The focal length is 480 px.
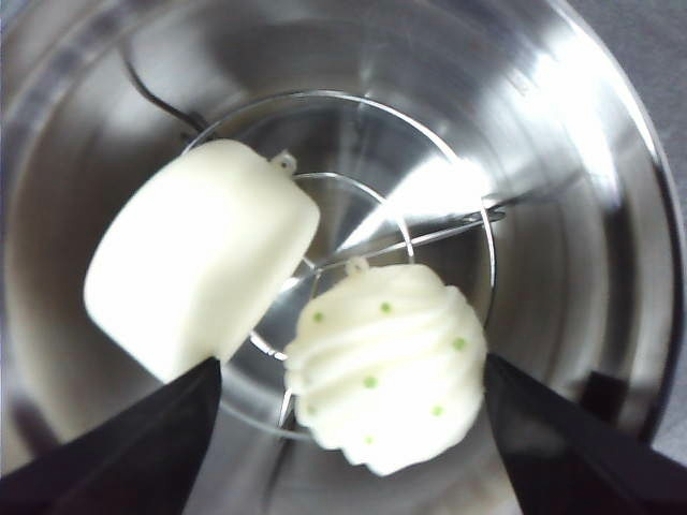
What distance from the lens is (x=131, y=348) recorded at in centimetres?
12.0

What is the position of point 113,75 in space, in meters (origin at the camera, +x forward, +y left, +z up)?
(0.130, 0.064, 0.048)

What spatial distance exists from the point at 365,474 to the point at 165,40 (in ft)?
0.479

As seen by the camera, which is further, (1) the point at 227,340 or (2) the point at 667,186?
(1) the point at 227,340

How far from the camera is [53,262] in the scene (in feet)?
0.450

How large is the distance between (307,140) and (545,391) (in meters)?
0.130

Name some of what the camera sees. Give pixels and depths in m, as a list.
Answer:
- smooth cream-white block (199, 261): 0.115 m

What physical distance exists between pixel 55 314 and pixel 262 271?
2.57 inches

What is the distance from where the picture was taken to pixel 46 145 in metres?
0.126

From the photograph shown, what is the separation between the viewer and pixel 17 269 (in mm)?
129

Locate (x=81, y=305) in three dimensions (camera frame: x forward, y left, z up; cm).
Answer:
(14.4, 8.0, -1.5)

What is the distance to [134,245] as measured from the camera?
0.113 m

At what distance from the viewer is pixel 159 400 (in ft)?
0.317

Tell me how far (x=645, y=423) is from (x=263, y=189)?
99 mm

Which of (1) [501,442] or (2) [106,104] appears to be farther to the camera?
(2) [106,104]

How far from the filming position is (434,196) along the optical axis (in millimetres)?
192

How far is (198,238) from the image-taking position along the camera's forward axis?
0.115 meters
